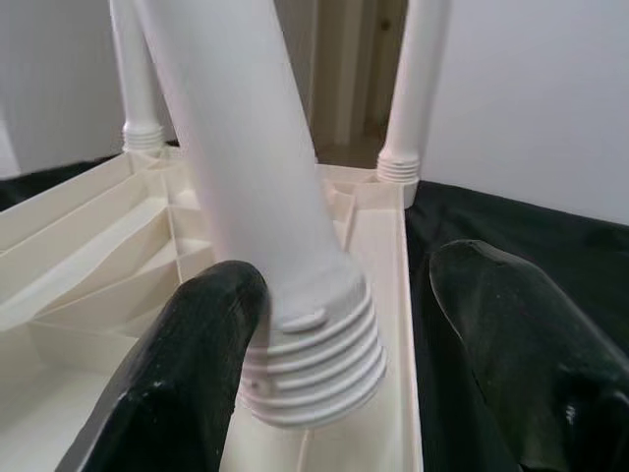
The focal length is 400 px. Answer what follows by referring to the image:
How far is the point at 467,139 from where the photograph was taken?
1.479ft

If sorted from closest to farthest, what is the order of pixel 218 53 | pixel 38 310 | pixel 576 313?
1. pixel 576 313
2. pixel 218 53
3. pixel 38 310

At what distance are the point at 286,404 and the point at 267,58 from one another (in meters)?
0.087

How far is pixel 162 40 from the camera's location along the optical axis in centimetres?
9.4

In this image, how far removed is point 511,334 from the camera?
0.066 metres

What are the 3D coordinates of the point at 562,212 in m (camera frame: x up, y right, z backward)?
(0.021, 0.273, -0.436)

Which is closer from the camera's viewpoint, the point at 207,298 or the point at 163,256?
the point at 207,298

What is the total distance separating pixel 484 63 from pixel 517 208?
6.45 inches

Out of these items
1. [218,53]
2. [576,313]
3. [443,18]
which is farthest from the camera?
[443,18]

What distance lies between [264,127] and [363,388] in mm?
72

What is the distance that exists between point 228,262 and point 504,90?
43.1 centimetres

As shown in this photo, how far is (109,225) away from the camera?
348 mm

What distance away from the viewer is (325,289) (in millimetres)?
105

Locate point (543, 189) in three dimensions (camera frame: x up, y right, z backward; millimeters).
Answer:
(46, 248, -429)

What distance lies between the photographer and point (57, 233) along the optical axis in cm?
30.6

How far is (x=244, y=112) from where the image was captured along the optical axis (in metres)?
0.098

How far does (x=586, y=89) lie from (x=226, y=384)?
459 millimetres

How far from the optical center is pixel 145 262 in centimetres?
31.0

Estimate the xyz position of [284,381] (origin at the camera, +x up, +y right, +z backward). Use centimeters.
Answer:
(-3.7, -0.8, -9.9)

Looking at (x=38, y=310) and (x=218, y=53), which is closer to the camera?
(x=218, y=53)

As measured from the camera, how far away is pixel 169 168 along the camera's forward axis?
1.408 ft

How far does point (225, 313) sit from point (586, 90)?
45.3cm

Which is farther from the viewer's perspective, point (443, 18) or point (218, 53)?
point (443, 18)
